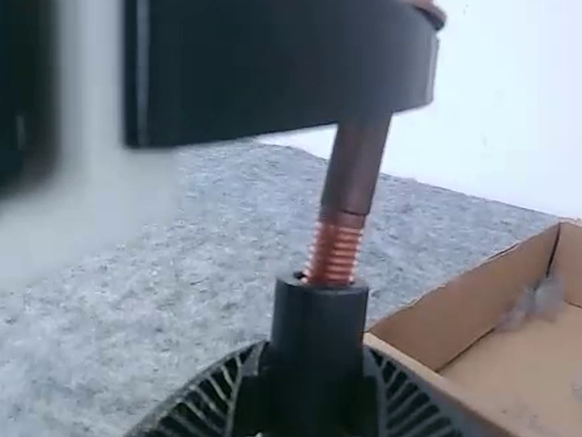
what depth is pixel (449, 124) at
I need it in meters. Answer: approx. 0.369 meters
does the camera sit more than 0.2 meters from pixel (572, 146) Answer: yes
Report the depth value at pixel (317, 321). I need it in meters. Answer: approx. 0.108 meters
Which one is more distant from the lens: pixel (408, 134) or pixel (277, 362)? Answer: pixel (408, 134)
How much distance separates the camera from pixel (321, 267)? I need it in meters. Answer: approx. 0.112 meters
